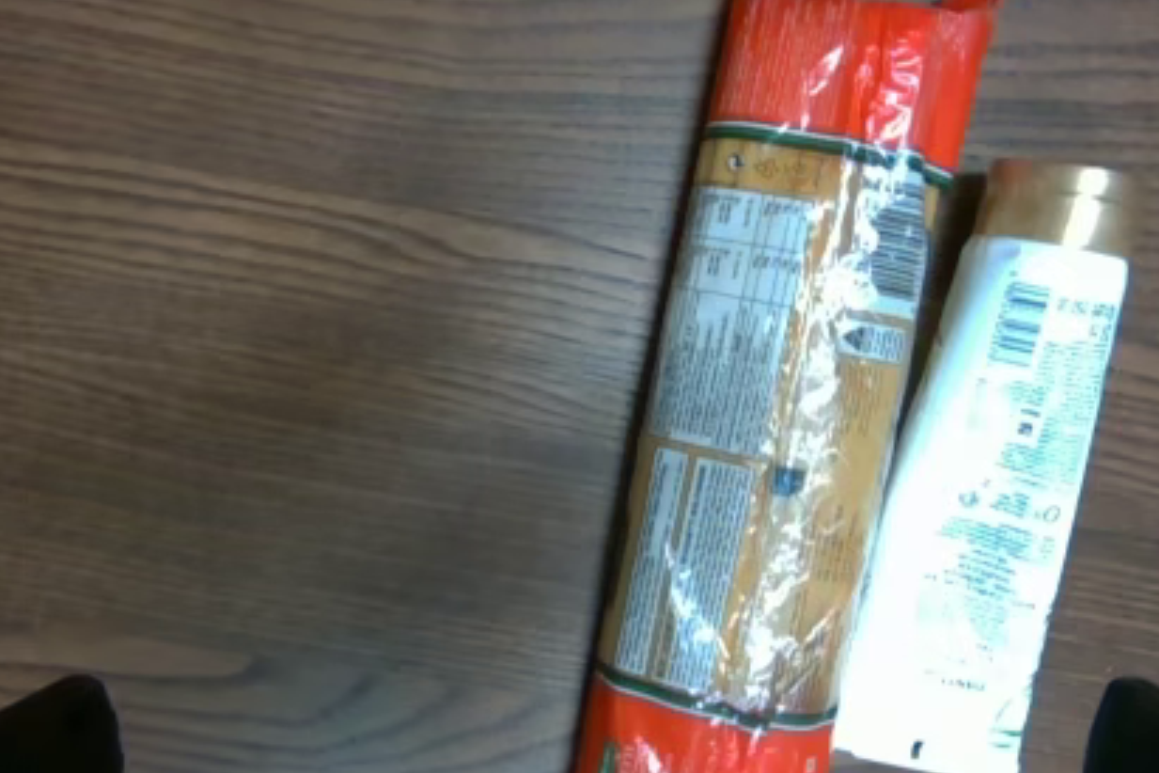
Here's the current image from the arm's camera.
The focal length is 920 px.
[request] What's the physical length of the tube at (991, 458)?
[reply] About 0.210 m.
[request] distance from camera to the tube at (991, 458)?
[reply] About 0.296 m.
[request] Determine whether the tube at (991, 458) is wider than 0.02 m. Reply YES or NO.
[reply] YES.
